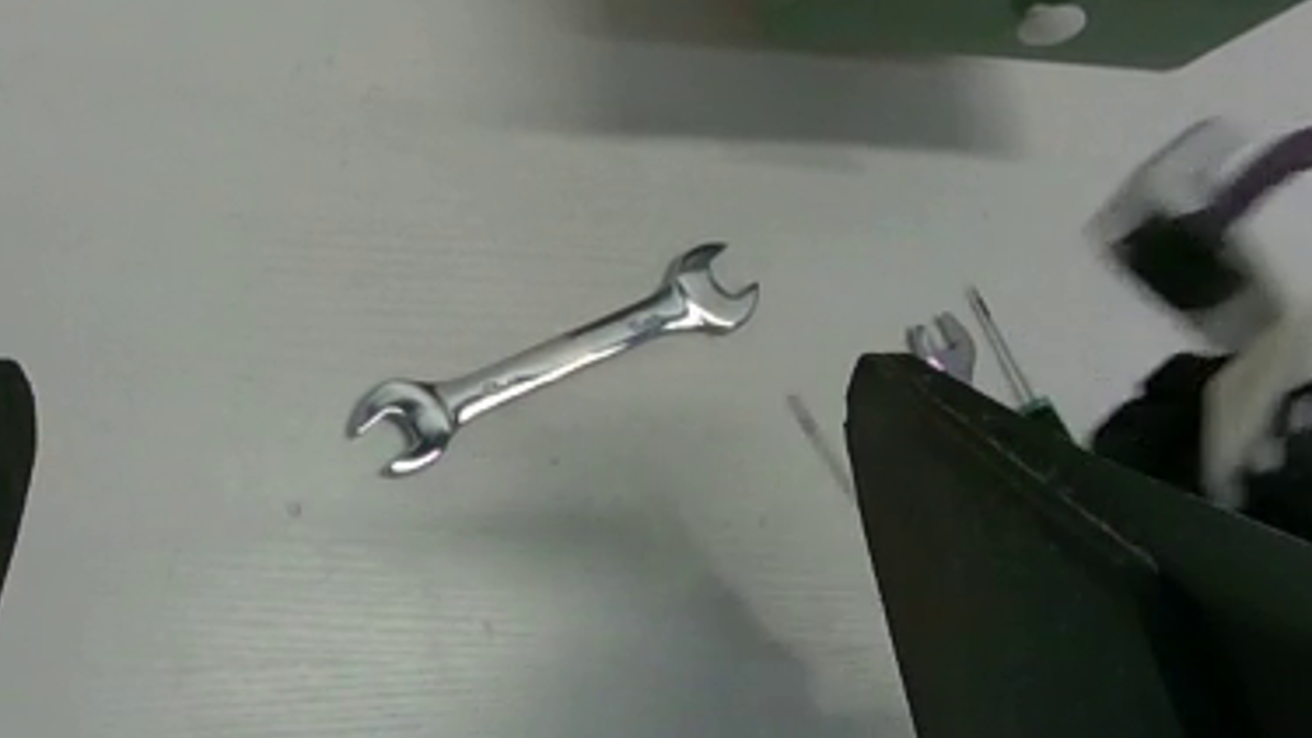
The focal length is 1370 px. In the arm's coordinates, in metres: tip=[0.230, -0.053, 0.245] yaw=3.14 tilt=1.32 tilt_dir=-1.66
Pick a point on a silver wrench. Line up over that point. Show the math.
Silver wrench: pixel (694, 302)
Going straight down, the gripper lands at: (171, 657)
Error right in the picture ≈ 0.165 m
Error up in the picture ≈ 0.122 m
Picture right, in the arm's axes = (cos(yaw), sin(yaw)) = (cos(3.14), sin(3.14)) = (-1.000, 0.002)
Picture up, in the arm's axes = (-sin(yaw), cos(yaw)) = (-0.002, -1.000)
Move = error right × picture right + error up × picture up = 0.165 × (-1.000, 0.002) + 0.122 × (-0.002, -1.000) = (-0.165, -0.122) m
New position = tip + move = (0.230, -0.053) + (-0.165, -0.122) = (0.065, -0.175) m
Length of the move = √((-0.165)² + (-0.122)²) = 0.205 m
Lined up before the move (within 0.02 m)? 0.205 ≥ 0.02, so no
